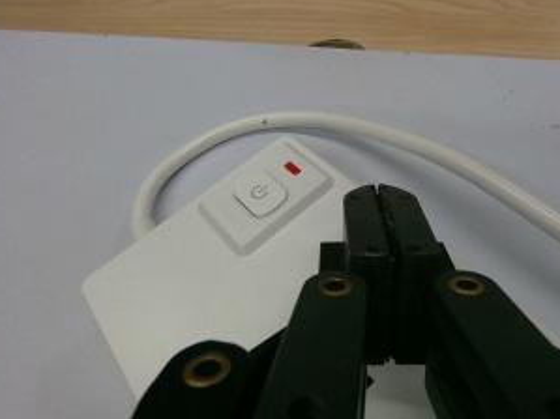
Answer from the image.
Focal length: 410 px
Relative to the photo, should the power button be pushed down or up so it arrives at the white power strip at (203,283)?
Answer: down
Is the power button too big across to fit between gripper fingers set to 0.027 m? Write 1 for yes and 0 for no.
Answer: 0
